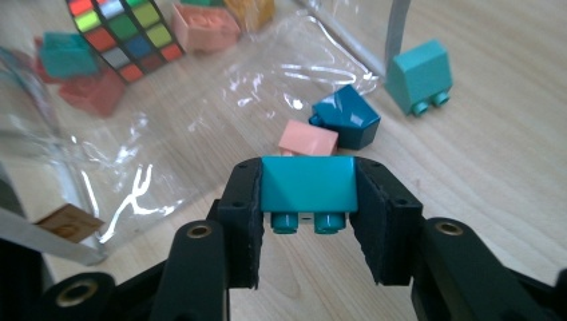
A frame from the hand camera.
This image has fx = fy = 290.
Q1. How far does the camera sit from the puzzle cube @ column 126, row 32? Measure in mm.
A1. around 210 millimeters

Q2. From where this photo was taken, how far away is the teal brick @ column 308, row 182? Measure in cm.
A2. around 9.6 centimeters

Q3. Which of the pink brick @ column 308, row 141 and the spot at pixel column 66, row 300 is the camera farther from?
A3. the pink brick @ column 308, row 141

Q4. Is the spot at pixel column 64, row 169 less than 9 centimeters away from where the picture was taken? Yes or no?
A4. no

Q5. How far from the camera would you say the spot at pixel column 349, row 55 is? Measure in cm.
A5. around 22.9 centimeters

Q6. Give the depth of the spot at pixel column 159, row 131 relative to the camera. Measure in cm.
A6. around 22.6 centimeters

